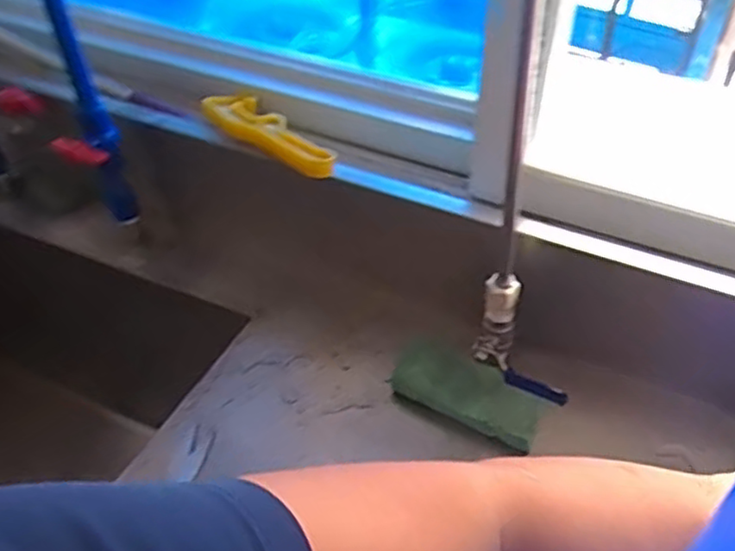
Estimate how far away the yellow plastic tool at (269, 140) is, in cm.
71.8
